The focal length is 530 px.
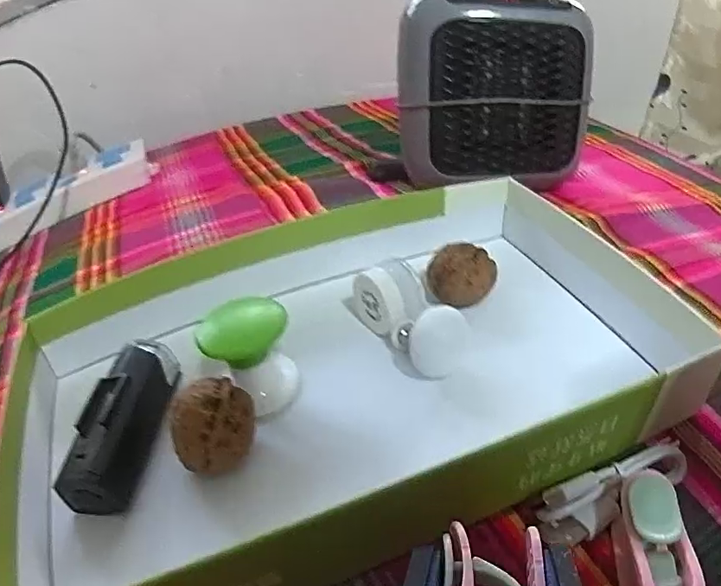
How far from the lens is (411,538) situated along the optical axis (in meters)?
0.132

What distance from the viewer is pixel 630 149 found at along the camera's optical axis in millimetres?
431

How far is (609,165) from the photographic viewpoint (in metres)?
0.388

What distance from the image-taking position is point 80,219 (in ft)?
1.255

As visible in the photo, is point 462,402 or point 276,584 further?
point 462,402

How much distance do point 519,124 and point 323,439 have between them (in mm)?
221

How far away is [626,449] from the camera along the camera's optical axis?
0.152m

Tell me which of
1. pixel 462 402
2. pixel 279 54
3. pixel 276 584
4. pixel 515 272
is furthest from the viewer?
pixel 279 54

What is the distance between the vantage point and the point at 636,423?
0.145 m

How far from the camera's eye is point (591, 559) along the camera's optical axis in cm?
12.7

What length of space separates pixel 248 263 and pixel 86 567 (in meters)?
0.139

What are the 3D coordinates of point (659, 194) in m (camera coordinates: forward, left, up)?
(0.340, -0.208, 0.082)

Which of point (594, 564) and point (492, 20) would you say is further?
point (492, 20)

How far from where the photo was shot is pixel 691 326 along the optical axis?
16.4 centimetres

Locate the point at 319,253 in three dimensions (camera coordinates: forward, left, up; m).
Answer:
(0.244, 0.019, 0.018)

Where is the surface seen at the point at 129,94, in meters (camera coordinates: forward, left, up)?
(0.519, 0.259, 0.226)

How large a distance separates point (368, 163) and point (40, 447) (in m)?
0.287

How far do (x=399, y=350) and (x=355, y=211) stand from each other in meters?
0.071

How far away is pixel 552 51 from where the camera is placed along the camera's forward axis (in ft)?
0.910

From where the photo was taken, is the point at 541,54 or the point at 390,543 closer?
the point at 390,543

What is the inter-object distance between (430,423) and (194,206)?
25.5 cm

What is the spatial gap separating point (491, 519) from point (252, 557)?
0.242 ft

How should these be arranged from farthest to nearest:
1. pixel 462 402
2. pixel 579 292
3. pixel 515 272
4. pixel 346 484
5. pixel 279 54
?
pixel 279 54
pixel 515 272
pixel 579 292
pixel 462 402
pixel 346 484
